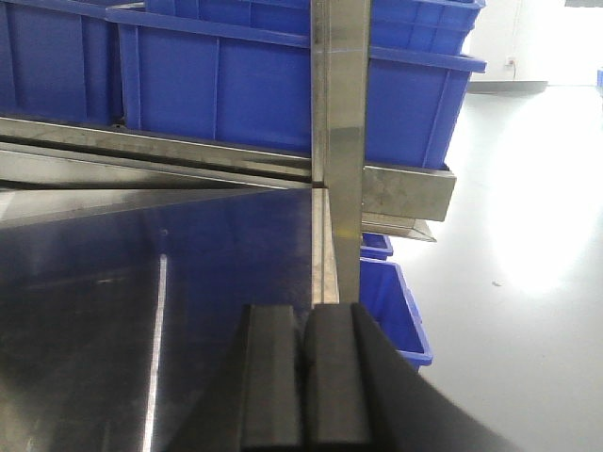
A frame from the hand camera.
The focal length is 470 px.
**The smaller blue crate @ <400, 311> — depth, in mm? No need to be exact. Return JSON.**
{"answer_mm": 1207}

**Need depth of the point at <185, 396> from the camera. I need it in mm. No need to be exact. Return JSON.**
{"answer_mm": 278}

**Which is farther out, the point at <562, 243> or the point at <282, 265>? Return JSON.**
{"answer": "point at <562, 243>"}

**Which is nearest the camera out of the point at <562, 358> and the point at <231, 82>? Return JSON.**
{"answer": "point at <231, 82>"}

